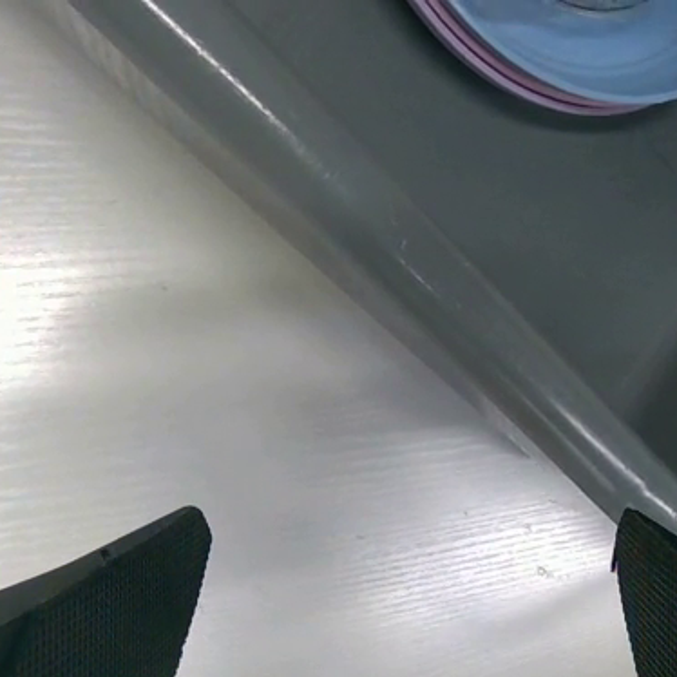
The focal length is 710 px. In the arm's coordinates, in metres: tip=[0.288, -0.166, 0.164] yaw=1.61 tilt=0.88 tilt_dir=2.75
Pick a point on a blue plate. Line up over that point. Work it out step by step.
Blue plate: pixel (656, 49)
Going straight down, the gripper lands at: (254, 445)
Gap right in the image: about 0.161 m
Gap up in the image: about 0.164 m
Image right, in the arm's axes = (cos(yaw), sin(yaw)) = (cos(1.61), sin(1.61)) = (-0.039, 0.999)
Image up, in the arm's axes = (-sin(yaw), cos(yaw)) = (-0.999, -0.039)
Move = gap right * image right + gap up * image up = 0.161 * (-0.039, 0.999) + 0.164 * (-0.999, -0.039) = (-0.170, 0.154) m
Goal = tip + move = (0.288, -0.166) + (-0.170, 0.154) = (0.118, -0.012) m
Distance to move = sqrt((-0.170)^2 + 0.154^2) = 0.229 m
Lined up before moving (within 0.02 m)? 0.229 >= 0.02, so no
